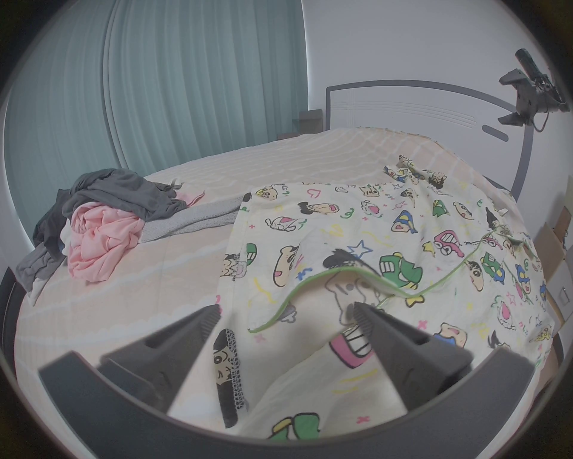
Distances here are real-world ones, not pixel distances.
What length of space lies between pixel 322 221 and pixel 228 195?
21.3 cm

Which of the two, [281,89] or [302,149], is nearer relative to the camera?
[302,149]

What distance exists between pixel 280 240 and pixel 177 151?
1307mm

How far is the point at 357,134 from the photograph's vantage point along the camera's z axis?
651 millimetres

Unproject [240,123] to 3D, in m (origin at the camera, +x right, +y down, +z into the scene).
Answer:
(-0.385, -0.884, 1.112)

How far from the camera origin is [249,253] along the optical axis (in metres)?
0.167

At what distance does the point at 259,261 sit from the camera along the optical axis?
15.8 centimetres

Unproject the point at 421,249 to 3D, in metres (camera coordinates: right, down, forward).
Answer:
(0.143, 0.021, 0.130)

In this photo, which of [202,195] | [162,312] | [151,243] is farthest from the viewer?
[202,195]

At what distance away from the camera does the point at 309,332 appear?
93mm

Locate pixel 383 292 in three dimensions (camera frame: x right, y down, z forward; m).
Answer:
(0.077, 0.049, 0.105)

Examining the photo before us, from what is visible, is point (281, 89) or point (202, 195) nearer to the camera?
point (202, 195)

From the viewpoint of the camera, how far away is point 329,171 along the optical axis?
394mm

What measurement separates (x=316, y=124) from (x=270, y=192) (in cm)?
137.3

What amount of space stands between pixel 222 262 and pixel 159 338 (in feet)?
0.393

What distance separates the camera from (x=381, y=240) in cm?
14.6

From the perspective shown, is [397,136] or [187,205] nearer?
[187,205]

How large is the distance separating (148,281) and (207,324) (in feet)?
0.432

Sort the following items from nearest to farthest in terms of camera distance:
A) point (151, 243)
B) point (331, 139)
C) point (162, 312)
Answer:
point (162, 312)
point (151, 243)
point (331, 139)

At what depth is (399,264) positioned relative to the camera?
0.398 ft

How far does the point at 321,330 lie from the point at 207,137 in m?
1.398

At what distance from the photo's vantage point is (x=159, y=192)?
272mm

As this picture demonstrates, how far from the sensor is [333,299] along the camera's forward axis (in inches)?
4.27
